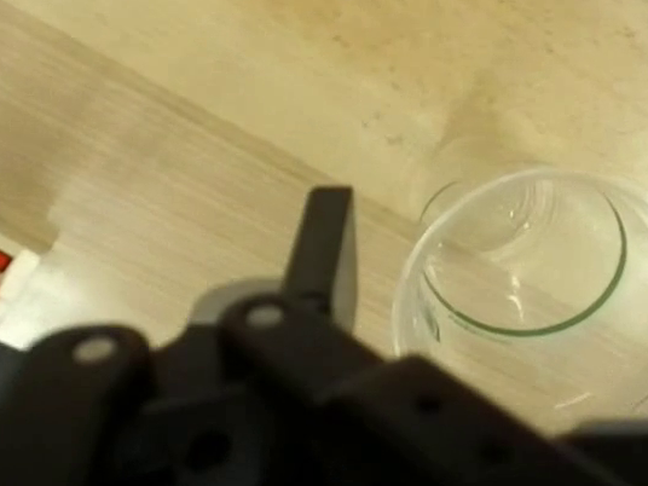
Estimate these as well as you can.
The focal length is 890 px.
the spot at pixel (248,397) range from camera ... 0.11 meters
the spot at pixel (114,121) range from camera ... 0.35 meters
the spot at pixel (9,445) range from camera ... 0.10 meters
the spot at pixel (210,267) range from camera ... 0.37 meters
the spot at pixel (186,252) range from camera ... 0.37 meters
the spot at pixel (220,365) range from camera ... 0.12 meters
